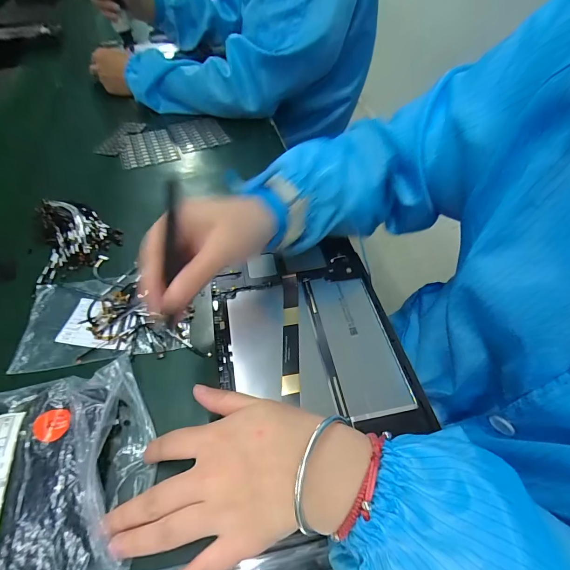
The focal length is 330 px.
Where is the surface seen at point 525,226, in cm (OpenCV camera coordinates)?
(15.9, -3.9, 21.6)

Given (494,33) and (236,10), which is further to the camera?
(494,33)

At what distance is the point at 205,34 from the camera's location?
70.8 centimetres

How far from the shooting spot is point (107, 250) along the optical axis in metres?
0.380

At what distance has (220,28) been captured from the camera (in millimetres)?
742

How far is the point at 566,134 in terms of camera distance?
7.26 inches

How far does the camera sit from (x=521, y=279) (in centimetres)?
21.9

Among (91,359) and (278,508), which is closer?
(278,508)

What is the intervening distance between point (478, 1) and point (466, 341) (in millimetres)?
906

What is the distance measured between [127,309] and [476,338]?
320mm

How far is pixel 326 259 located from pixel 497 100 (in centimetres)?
17.9

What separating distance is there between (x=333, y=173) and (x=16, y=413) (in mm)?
311

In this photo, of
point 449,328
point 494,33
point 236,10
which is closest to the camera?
point 449,328

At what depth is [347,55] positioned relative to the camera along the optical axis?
0.576 metres

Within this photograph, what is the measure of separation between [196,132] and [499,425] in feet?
1.870

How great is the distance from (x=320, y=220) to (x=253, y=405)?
0.524ft

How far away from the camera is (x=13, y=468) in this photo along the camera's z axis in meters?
0.225

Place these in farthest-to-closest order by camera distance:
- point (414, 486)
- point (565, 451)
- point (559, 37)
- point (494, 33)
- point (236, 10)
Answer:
point (494, 33), point (236, 10), point (565, 451), point (559, 37), point (414, 486)

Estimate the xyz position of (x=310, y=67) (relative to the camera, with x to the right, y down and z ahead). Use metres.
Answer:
(0.042, -0.359, 0.541)

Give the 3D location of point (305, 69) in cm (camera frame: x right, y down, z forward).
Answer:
(3.3, -35.4, 53.8)

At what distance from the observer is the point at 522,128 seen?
204 millimetres

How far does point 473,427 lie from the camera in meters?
0.291

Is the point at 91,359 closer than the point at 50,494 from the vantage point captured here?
No
